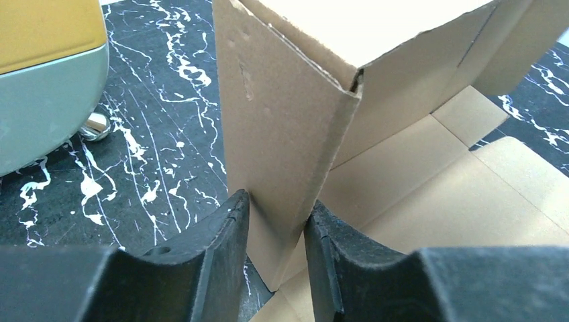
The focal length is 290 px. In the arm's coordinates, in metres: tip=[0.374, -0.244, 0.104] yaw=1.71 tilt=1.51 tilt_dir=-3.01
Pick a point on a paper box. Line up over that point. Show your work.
Paper box: at (288, 114)
Where the gripper would land: (274, 198)
Error right in the image ≈ -0.004 m
Error up in the image ≈ -0.008 m (measured parallel to the ground, though from here the point appears above the landing spot)
Image right, in the arm's axes = (cos(yaw), sin(yaw)) = (cos(1.71), sin(1.71)) = (-0.139, 0.990)
Image up, in the arm's axes = (-sin(yaw), cos(yaw)) = (-0.990, -0.139)
Move = error right × image right + error up × image up = -0.004 × (-0.139, 0.990) + (-0.008) × (-0.990, -0.139) = (0.008, -0.003) m
New position = tip + move = (0.374, -0.244) + (0.008, -0.003) = (0.382, -0.247) m
Length of the move = √(0.008² + (-0.003)²) = 0.009 m
Lined up before the move (within 0.02 m)? 0.009 < 0.02, so yes
